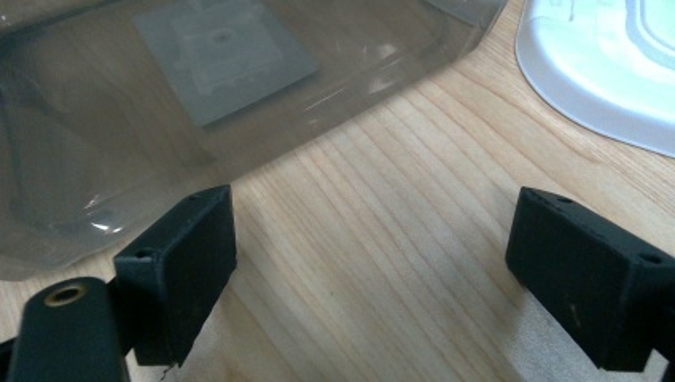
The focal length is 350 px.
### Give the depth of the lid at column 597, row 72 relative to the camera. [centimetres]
12.1 centimetres

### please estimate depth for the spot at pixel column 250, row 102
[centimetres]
12.9 centimetres

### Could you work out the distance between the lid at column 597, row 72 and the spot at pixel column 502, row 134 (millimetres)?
40 millimetres

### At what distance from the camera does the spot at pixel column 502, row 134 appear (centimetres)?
12.2 centimetres

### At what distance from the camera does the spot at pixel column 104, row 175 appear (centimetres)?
10.2 centimetres

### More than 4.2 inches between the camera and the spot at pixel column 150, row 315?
no

